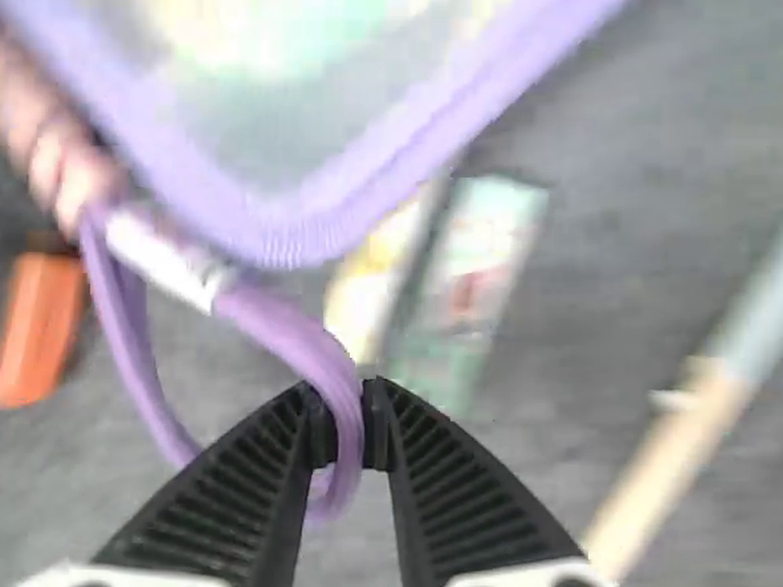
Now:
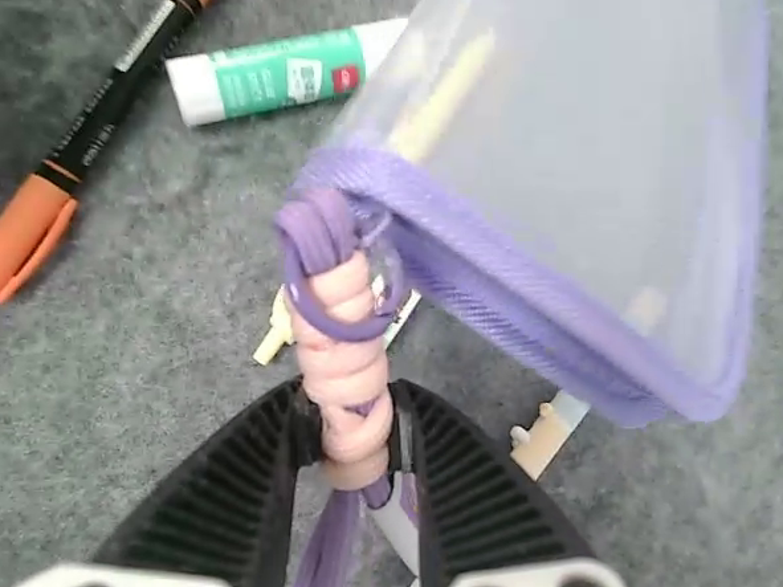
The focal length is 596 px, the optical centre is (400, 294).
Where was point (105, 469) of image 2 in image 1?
hidden
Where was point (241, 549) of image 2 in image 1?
on the gripper
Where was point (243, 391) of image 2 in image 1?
hidden
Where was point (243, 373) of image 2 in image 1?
hidden
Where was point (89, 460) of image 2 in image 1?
hidden
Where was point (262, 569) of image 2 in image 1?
on the gripper
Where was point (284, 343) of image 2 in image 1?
hidden
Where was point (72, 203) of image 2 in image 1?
[74, 274]
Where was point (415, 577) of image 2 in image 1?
hidden
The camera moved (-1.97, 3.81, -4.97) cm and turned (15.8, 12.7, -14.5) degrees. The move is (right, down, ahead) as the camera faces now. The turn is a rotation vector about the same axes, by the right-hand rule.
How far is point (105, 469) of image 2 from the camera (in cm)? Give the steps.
In image 1: hidden, so can't triangulate
Depth ≈ 18.8 cm
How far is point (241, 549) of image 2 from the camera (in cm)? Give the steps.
In image 1: it moves with the camera, so can't triangulate
Depth ≈ 8.3 cm
